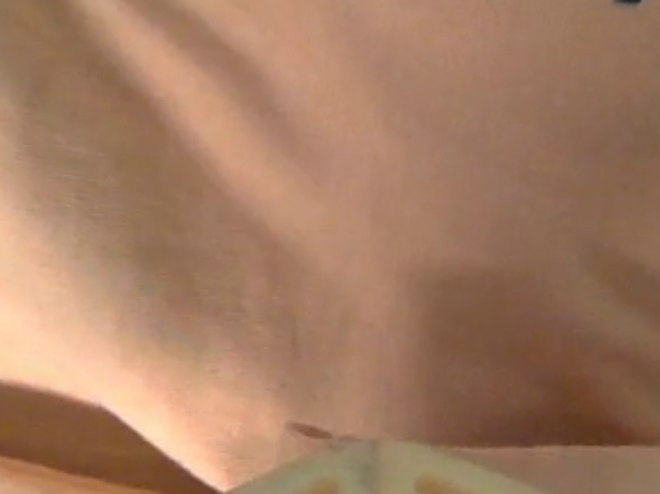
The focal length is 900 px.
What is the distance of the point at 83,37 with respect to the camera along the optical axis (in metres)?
0.117

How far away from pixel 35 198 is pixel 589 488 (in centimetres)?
9.0

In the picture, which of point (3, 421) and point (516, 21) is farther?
point (3, 421)

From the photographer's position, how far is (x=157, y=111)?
0.401ft

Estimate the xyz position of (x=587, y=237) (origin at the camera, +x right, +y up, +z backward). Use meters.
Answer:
(0.038, 0.001, -0.133)

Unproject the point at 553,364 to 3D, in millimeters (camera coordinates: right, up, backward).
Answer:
(34, -18, -139)

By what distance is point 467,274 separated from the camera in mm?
134

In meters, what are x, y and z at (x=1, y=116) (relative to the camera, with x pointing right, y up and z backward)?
(-0.042, 0.017, -0.114)

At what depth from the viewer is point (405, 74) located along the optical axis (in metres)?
0.125

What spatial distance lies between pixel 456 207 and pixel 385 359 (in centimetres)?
2.5

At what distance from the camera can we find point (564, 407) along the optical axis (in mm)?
142

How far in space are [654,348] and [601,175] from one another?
0.029 meters

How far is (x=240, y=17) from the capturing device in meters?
0.121

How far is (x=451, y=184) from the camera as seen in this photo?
130 millimetres

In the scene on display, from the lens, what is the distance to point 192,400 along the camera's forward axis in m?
0.132

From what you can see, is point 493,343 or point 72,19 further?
point 493,343

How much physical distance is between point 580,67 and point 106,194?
68mm

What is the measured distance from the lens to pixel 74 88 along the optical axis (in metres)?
0.117

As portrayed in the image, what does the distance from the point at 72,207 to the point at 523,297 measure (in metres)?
0.066
